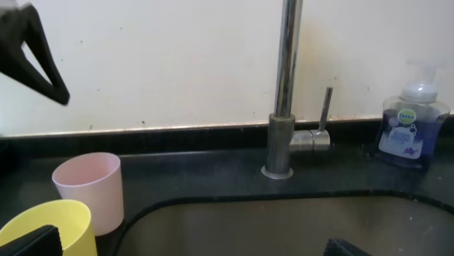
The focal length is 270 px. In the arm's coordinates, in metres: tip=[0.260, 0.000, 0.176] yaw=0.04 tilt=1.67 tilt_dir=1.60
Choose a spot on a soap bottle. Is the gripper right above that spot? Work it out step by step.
Soap bottle: pixel (413, 124)
Spot straight below the gripper: below the picture
Error right in the picture ≈ 0.275 m
Error up in the picture ≈ 0.285 m
Picture right, in the arm's axes = (cos(yaw), sin(yaw)) = (cos(0.04), sin(0.04)) = (0.999, 0.040)
Picture up, in the arm's axes = (-sin(yaw), cos(yaw)) = (-0.040, 0.999)
Move = error right · picture right + error up · picture up = 0.275 · (0.999, 0.040) + 0.285 · (-0.040, 0.999) = (0.263, 0.296) m
New position = tip + move = (0.260, 0.000) + (0.263, 0.296) = (0.523, 0.296) m
Distance to move = √(0.263² + 0.296²) = 0.396 m
Lined up (within 0.02 m)? 0.396 ≥ 0.02, so no
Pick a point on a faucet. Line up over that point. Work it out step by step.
Faucet: pixel (288, 83)
Spot straight below the gripper: below the picture
Error right in the picture ≈ 0.108 m
Error up in the picture ≈ 0.305 m
Picture right, in the arm's axes = (cos(yaw), sin(yaw)) = (cos(0.04), sin(0.04)) = (0.999, 0.040)
Picture up, in the arm's axes = (-sin(yaw), cos(yaw)) = (-0.040, 0.999)
Move = error right · picture right + error up · picture up = 0.108 · (0.999, 0.040) + 0.305 · (-0.040, 0.999) = (0.096, 0.309) m
New position = tip + move = (0.260, 0.000) + (0.096, 0.309) = (0.356, 0.309) m
Distance to move = √(0.096² + 0.309²) = 0.324 m
Lined up to begin with (within 0.02 m)? 0.324 ≥ 0.02, so no
